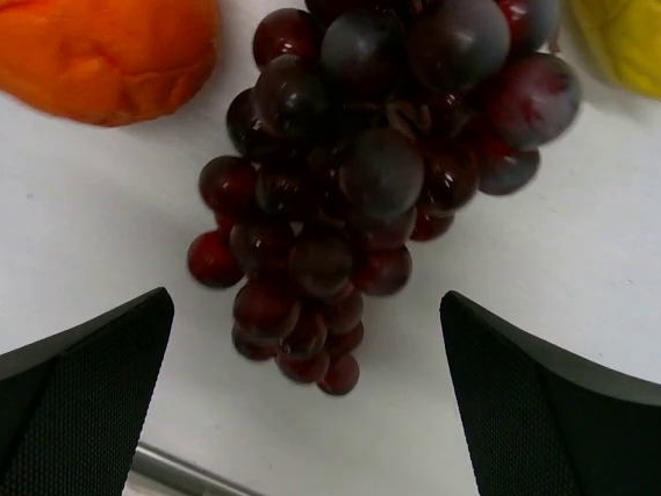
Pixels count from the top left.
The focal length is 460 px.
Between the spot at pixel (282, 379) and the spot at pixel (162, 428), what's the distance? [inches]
3.1
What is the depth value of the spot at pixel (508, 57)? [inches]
3.8
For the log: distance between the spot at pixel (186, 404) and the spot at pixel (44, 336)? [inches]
3.0
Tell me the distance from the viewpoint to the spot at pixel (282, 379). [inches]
8.6
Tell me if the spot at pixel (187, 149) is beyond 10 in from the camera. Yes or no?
No.
